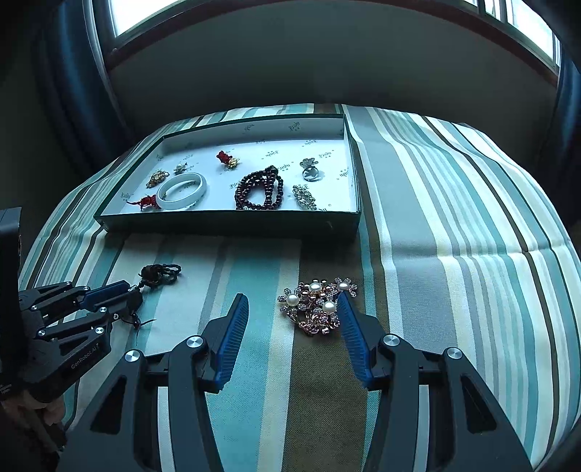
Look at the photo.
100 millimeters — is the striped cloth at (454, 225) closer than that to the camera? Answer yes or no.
no
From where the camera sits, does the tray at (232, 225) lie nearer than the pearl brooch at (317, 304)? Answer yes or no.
no
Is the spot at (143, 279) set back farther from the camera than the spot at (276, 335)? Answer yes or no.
yes
